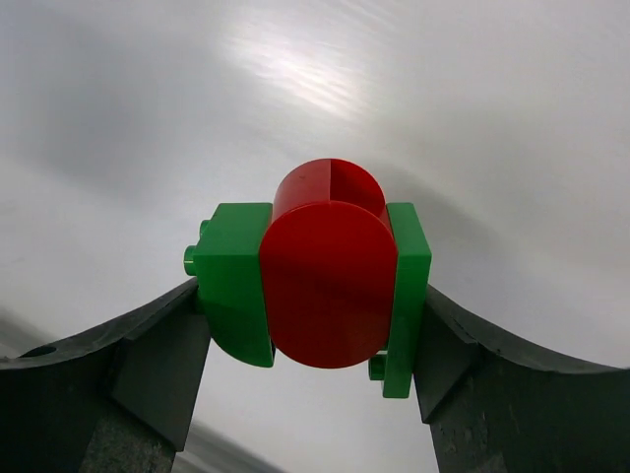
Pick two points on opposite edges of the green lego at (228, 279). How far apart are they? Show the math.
True size: about 4.9 cm
Opposite edges: (227, 204), (230, 354)
Apparent size = sqrt((230 - 227)^2 + (354 - 204)^2) = 150 px
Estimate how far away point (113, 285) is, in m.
0.26
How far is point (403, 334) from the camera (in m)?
0.12
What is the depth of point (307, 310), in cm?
11.5
